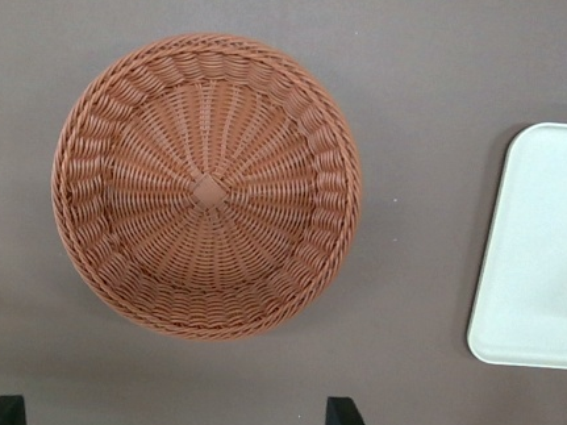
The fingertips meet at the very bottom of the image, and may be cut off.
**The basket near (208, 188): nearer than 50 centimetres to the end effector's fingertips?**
yes

